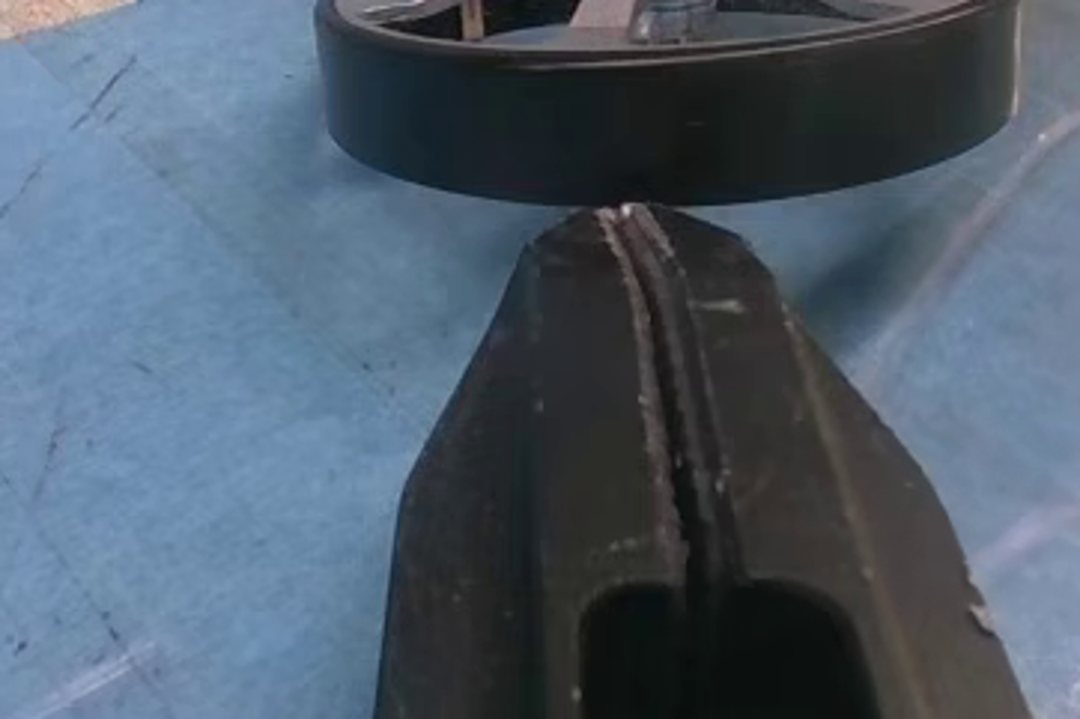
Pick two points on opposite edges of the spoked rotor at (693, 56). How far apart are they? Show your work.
Real size ≈ 7.5 cm
Endpoints: (317, 49), (1018, 63)
Size in pixels = √((1018 − 317)² + (63 − 49)²) = 701 px
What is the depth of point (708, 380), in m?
0.071
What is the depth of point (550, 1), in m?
0.145
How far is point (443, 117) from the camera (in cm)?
11.8
